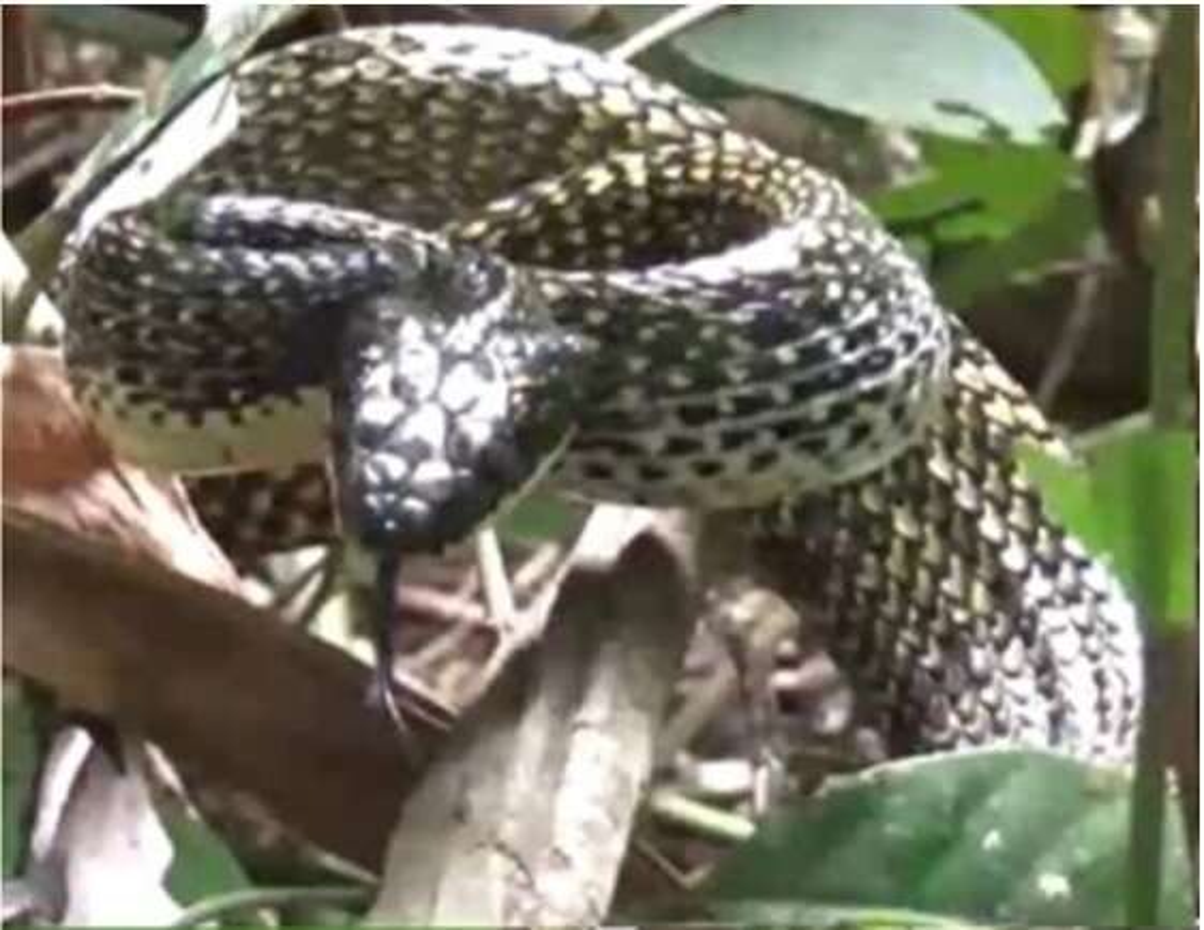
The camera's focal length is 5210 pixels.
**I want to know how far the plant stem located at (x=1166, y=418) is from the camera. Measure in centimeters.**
Approx. 81.4 cm.

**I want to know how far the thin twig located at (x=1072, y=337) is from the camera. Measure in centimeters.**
Approx. 131.1 cm.

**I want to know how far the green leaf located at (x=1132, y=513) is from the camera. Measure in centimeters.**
Approx. 79.6 cm.

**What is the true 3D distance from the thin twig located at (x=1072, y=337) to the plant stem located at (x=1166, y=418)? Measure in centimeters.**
Approx. 49.8 cm.

